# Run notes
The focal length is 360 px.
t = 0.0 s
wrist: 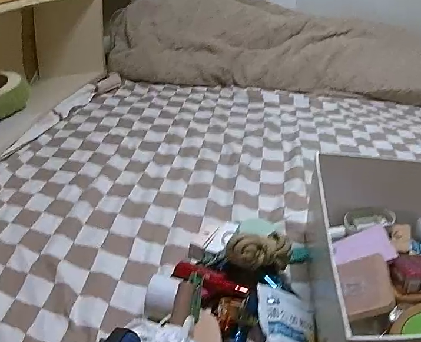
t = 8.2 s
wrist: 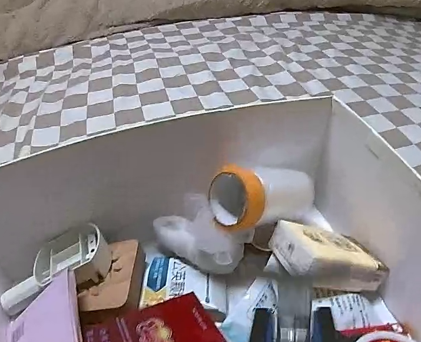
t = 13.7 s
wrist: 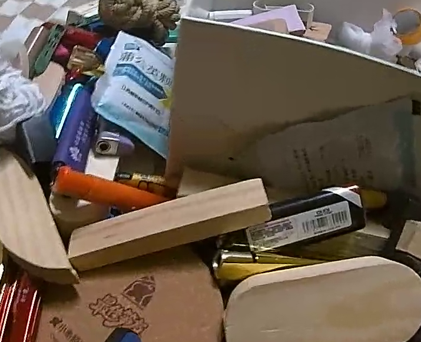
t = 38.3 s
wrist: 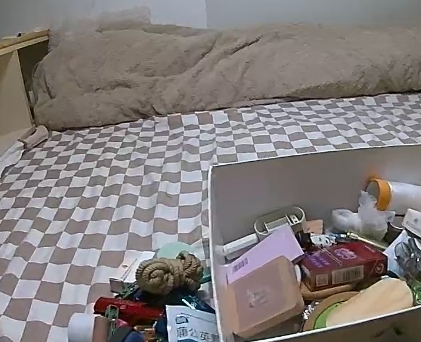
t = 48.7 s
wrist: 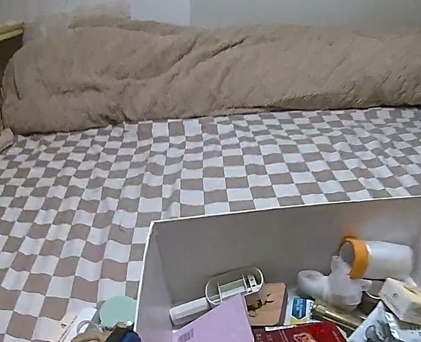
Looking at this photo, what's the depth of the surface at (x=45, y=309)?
40.6cm.
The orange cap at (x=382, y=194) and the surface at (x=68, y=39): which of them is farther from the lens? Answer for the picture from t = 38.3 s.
The surface at (x=68, y=39).
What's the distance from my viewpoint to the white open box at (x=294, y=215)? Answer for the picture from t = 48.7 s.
35.8cm.
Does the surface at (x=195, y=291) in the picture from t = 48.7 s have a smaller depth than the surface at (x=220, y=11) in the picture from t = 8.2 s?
Yes.
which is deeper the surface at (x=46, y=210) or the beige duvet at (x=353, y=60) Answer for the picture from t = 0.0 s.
The beige duvet at (x=353, y=60).
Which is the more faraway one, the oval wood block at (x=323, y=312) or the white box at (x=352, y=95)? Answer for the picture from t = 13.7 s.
The white box.
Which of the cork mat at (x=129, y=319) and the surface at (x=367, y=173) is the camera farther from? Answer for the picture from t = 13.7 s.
The surface at (x=367, y=173).
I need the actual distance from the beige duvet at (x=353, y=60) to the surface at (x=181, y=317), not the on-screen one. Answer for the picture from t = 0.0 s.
92.0cm.
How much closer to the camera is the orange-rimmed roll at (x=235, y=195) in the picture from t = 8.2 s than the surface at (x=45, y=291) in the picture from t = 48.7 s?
18.5cm.
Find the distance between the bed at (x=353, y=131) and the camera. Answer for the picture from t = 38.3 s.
77.6cm.
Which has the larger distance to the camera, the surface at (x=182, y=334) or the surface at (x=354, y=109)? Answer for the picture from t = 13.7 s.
The surface at (x=354, y=109).
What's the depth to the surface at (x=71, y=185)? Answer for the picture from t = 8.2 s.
25.2cm.
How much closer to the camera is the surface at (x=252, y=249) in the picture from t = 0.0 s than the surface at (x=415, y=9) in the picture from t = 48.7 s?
75.4cm.
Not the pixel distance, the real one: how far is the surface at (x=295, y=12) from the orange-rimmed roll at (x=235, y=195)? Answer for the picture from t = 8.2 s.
74.4cm.
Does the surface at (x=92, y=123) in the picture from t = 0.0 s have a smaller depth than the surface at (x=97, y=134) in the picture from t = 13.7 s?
No.
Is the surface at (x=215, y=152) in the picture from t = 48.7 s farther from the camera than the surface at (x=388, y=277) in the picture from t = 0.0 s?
Yes.
